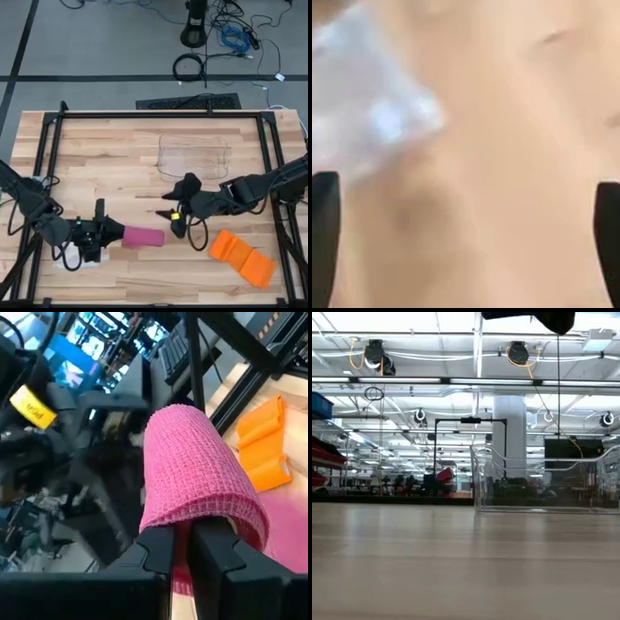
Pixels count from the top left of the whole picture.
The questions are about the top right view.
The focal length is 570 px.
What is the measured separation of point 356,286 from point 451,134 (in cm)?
12.7

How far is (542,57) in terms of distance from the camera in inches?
17.48

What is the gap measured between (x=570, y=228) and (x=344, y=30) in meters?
0.258

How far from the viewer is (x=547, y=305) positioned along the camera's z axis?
342 mm

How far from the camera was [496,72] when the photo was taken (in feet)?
1.456

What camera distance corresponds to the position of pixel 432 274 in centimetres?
36.4

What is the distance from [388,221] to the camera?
0.389 metres

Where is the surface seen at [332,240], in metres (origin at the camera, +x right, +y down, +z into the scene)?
(-0.023, 0.015, 0.097)

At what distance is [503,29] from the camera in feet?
1.530

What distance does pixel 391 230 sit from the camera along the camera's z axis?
0.386m

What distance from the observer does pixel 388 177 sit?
409 mm

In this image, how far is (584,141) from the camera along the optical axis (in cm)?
39.7

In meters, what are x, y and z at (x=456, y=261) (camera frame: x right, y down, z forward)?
(-0.007, 0.067, 0.366)

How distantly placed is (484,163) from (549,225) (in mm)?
64

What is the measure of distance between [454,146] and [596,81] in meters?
0.114

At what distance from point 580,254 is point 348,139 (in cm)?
18.9

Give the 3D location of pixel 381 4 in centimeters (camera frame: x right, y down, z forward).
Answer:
(-7.9, -13.8, 51.1)

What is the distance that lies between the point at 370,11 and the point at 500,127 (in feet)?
0.597
